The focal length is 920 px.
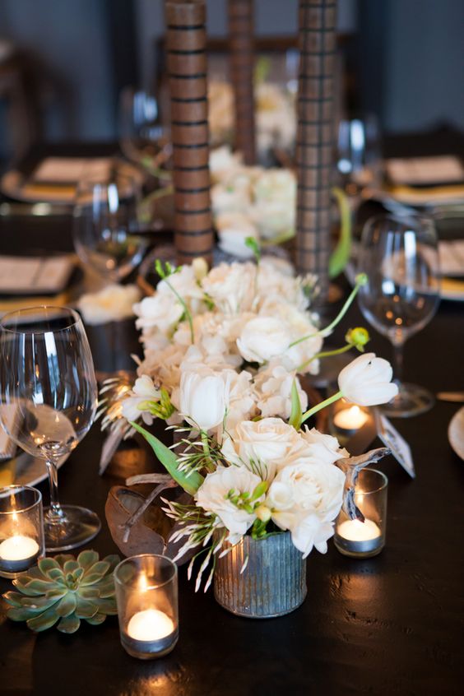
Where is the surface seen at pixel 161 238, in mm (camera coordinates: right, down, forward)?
(-125, -194, 1627)

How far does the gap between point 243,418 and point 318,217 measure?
67 centimetres

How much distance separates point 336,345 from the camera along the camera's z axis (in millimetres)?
1314

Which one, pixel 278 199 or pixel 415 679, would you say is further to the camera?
pixel 278 199

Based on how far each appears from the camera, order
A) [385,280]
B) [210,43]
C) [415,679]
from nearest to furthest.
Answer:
1. [415,679]
2. [385,280]
3. [210,43]

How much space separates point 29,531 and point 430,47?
4156mm

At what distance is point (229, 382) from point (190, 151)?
523 millimetres

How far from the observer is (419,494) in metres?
0.94

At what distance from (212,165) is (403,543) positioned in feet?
3.23

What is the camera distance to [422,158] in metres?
2.36

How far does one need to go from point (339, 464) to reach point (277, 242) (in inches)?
31.0

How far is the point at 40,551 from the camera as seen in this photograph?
2.69 feet

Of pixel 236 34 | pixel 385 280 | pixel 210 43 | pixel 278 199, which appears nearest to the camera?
pixel 385 280

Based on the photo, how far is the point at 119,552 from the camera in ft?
2.79

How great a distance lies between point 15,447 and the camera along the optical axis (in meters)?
1.01

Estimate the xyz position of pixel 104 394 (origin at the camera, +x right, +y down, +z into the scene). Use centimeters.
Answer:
(-14, 5, 102)

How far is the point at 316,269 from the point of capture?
141 cm

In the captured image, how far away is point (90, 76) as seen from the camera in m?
5.02

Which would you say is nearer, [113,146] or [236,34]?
[236,34]

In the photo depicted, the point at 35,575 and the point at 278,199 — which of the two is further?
the point at 278,199

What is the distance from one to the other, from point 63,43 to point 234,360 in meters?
4.54

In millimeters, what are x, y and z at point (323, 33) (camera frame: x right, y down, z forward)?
(130, -447, 1300)

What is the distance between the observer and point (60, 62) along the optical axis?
198 inches
